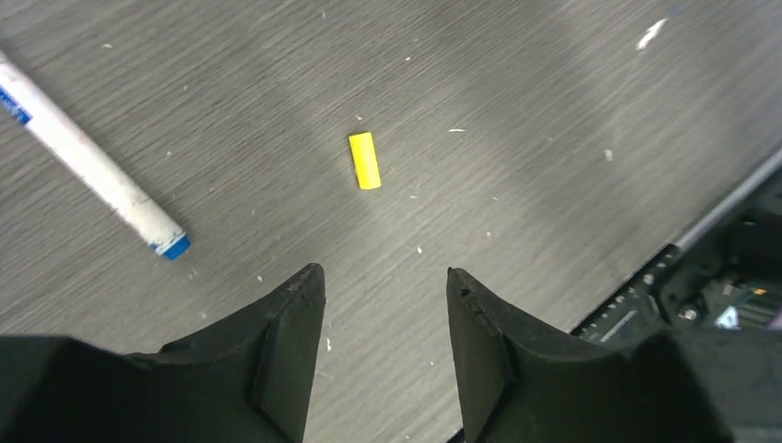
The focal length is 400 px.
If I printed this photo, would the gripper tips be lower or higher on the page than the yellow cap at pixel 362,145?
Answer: lower
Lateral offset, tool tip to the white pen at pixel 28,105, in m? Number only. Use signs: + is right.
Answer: -0.148
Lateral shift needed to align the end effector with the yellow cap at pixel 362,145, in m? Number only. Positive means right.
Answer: -0.013
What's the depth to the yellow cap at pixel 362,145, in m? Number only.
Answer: 0.218
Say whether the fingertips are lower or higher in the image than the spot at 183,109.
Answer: lower
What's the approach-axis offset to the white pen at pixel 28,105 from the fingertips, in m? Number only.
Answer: 0.061
